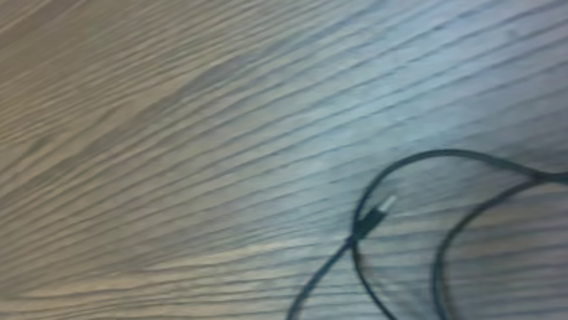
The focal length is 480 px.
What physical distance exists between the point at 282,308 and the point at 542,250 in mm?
147

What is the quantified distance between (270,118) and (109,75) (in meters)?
0.128

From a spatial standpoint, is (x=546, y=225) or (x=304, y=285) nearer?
(x=546, y=225)

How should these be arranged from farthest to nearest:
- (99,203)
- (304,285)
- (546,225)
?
(99,203) → (304,285) → (546,225)

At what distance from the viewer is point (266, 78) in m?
0.302

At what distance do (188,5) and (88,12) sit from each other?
3.28 inches

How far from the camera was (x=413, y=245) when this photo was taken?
0.282 metres

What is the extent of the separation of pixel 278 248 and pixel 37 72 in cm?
23.5

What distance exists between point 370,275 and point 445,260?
4.1 centimetres

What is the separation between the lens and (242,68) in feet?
1.006

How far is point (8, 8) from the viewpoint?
0.362 meters

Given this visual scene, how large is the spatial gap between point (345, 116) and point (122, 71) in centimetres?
16.2

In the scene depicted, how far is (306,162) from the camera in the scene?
29.8 centimetres

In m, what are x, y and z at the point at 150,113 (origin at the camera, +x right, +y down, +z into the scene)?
(-0.094, -0.033, 0.328)

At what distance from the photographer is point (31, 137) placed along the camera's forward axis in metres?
0.362

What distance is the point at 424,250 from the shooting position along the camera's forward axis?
0.921 ft

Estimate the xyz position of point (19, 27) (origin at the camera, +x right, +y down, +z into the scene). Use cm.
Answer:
(-21.1, -10.8, 35.9)

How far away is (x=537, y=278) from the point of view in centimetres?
26.6

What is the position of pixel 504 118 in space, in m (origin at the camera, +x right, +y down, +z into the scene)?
(0.111, -0.021, 0.267)

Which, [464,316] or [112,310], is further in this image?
[112,310]

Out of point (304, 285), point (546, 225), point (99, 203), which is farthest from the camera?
point (99, 203)

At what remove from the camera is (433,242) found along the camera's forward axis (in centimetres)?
27.9
